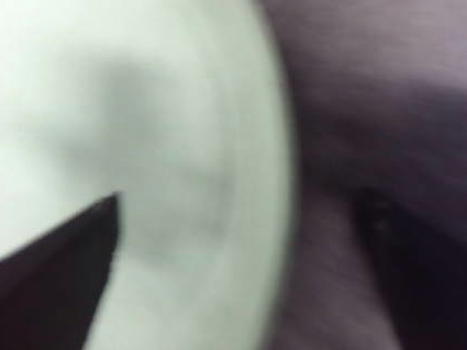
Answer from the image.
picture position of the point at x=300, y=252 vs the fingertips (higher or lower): Lower.
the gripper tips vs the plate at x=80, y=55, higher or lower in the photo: Lower.
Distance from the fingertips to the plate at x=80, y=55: 8.0 cm.
